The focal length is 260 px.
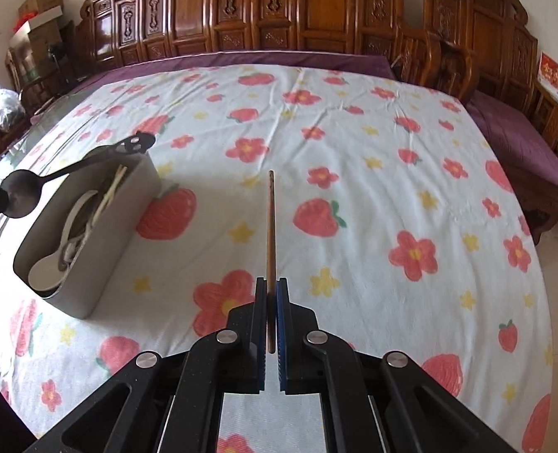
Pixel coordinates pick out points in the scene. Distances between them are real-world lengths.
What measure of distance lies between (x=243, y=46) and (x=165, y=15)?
1.747 ft

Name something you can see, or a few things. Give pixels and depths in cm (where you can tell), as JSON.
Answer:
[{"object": "wooden chopstick", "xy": [270, 226]}, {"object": "strawberry-print cloth", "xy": [356, 192], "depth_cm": 28.0}]

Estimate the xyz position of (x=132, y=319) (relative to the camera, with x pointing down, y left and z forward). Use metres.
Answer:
(0.086, 0.134, 0.197)

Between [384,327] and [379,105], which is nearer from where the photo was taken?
[384,327]

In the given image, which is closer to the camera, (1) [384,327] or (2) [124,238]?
(1) [384,327]

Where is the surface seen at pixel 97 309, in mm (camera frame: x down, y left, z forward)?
(85, 181, 200)

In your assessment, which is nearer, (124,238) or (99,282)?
(99,282)

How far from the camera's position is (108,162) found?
29.6 cm

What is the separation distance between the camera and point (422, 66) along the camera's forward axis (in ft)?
1.788

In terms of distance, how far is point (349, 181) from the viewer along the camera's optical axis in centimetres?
29.1

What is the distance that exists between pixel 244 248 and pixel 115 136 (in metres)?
0.365

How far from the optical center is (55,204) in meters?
0.231

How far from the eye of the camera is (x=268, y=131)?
1.175 ft

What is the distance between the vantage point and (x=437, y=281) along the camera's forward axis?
8.29 inches

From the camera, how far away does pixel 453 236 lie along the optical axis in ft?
0.787

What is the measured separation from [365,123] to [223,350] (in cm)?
39.1

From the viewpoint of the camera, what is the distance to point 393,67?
2.713 feet

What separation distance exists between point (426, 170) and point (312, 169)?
0.161 m
